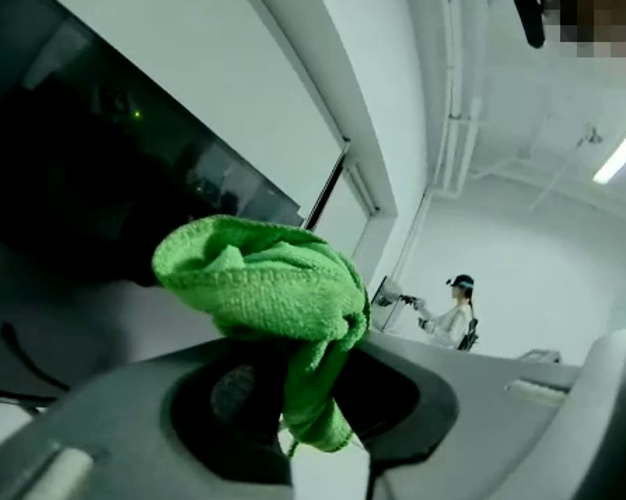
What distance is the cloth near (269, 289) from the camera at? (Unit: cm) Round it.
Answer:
8 cm or so.
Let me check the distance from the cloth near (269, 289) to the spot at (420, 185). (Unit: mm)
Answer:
About 2710 mm, straight-line.
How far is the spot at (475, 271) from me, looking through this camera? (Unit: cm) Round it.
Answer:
It's about 233 cm away.
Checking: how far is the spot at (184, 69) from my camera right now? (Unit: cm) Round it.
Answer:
Roughly 32 cm.
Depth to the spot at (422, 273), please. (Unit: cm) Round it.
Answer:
About 257 cm.
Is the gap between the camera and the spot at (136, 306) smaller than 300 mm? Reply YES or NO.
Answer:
YES
